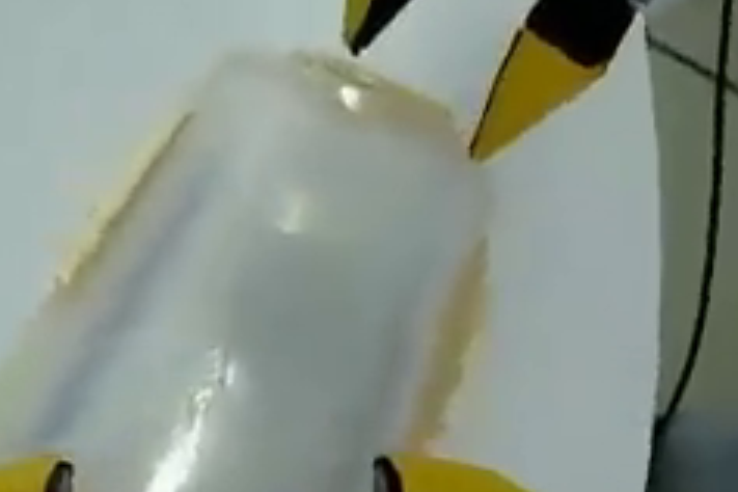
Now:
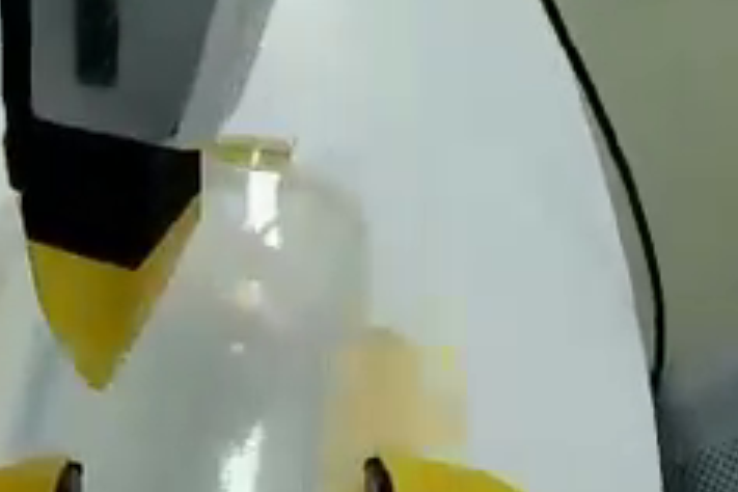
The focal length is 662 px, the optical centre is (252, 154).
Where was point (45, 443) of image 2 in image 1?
[140, 307]
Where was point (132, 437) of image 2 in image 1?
[223, 325]
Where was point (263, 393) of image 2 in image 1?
[347, 323]
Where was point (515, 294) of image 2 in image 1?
[571, 314]
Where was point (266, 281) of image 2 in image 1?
[373, 231]
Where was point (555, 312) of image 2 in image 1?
[599, 341]
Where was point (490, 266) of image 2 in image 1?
[557, 284]
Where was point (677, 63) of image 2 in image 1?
[728, 203]
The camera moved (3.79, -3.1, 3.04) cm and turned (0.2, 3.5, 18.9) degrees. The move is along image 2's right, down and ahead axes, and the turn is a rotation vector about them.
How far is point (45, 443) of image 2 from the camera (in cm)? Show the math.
In image 1: (140, 307)
Lens distortion: too large to triangulate
Depth by eye ≈ 21.2 cm
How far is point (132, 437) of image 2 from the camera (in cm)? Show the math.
In image 1: (223, 325)
Lens distortion: too large to triangulate
Depth by eye ≈ 21.4 cm
